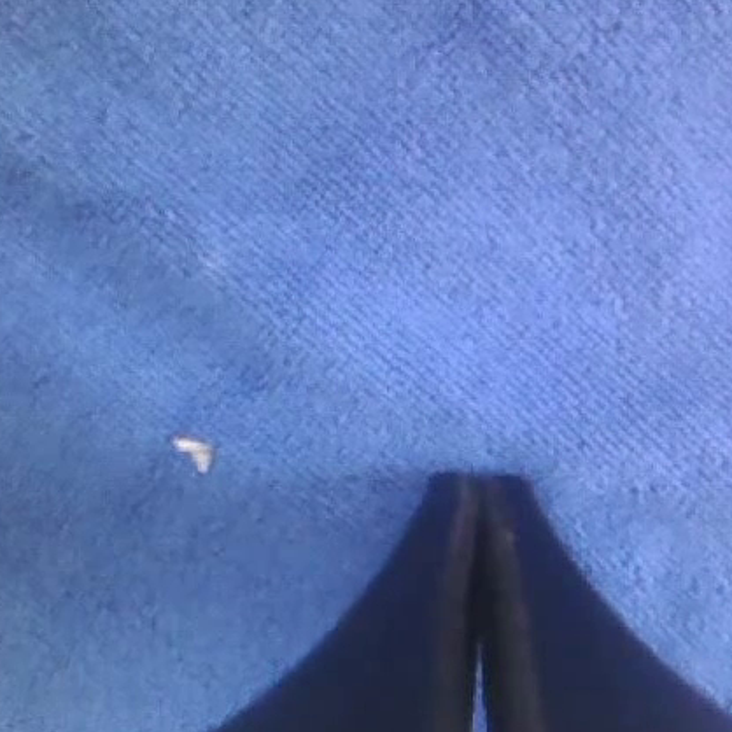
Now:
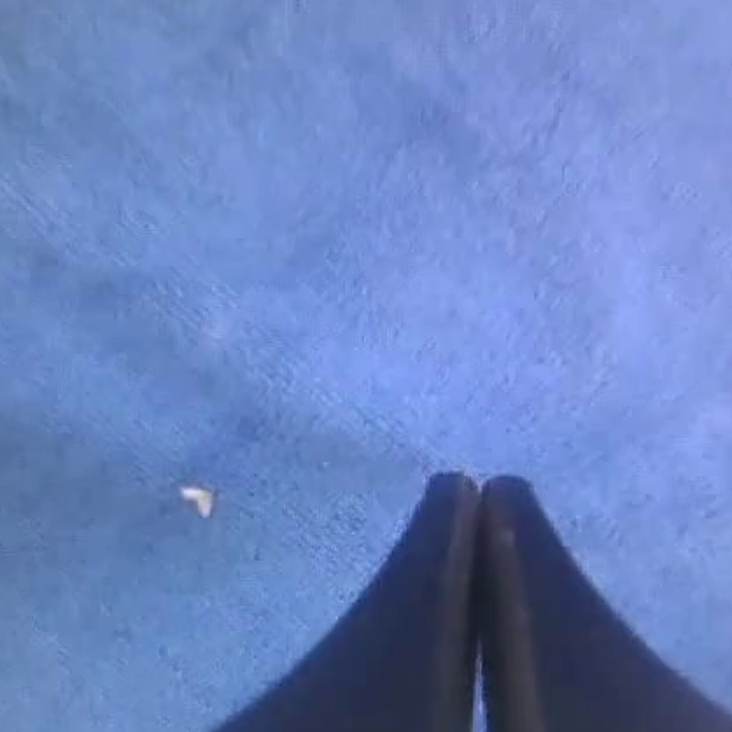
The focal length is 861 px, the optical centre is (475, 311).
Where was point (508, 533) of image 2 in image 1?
on the gripper
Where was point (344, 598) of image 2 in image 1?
[355, 569]
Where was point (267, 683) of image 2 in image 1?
[264, 667]
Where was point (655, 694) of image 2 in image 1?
on the gripper
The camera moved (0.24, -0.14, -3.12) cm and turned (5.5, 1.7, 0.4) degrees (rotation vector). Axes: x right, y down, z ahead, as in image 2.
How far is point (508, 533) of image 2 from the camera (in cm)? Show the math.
In image 1: it moves with the camera, so can't triangulate
Estimated depth ≈ 9.8 cm
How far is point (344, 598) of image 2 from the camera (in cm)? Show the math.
In image 1: (355, 569)
Lens distortion: small
Corrected for the turn = (355, 569) rotated by (-5.5, -1.7, -0.4) degrees = (326, 664)
Parallax in y = 664 − 598 = 66 px
Pixels from centre = 664 − 311 = 353 px
Depth = (focal length × move down − pixels from centre × move ahead) ÷ parallax = (861 × (-0.14) − 353 × (-3.12)) ÷ 66 = (-120.54 − (-1101.36)) ÷ 66 = 980.82 ÷ 66 = 14.9 cm
